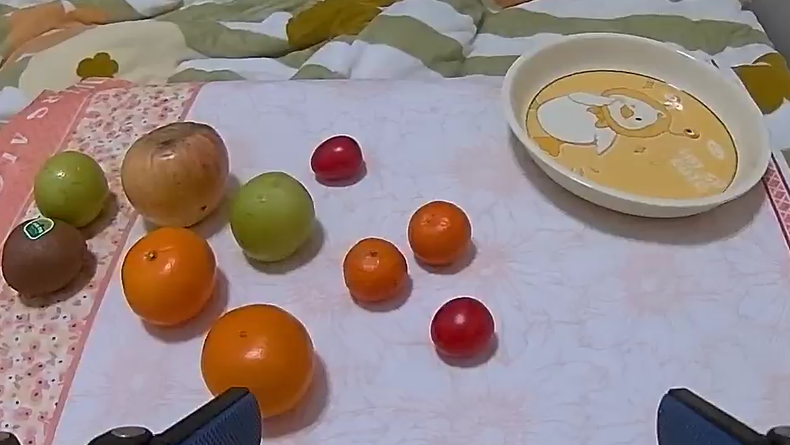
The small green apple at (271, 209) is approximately 5 cm in width.
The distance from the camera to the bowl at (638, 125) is 46 cm.
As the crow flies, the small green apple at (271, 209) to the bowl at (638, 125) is 28 cm.
